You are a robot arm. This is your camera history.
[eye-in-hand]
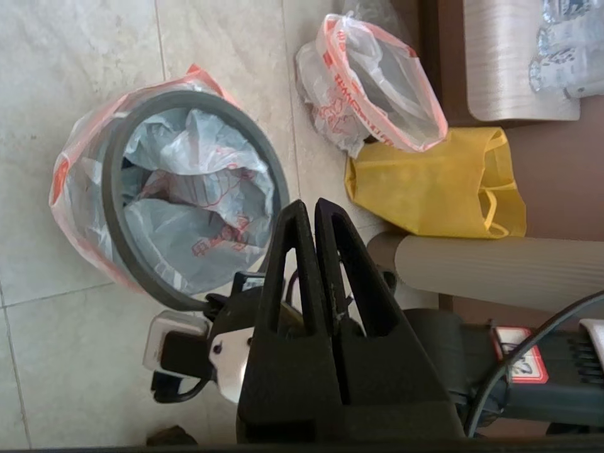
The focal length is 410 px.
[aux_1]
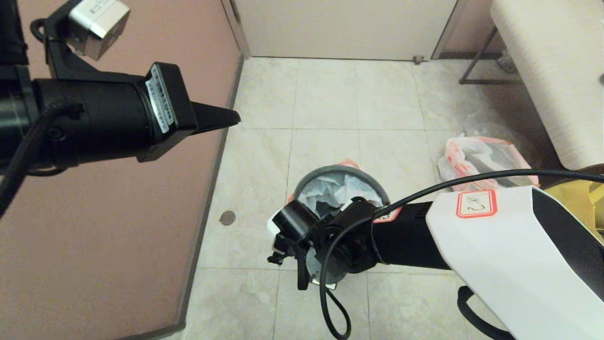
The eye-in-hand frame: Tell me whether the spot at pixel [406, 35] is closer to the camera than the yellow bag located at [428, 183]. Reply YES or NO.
NO

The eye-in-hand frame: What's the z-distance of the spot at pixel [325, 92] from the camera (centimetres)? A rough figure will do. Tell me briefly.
The depth is 88cm.

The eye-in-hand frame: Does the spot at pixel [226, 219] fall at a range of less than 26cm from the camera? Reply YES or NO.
NO

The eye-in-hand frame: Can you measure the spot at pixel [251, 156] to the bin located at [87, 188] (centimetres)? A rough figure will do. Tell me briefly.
Somewhere around 21cm.

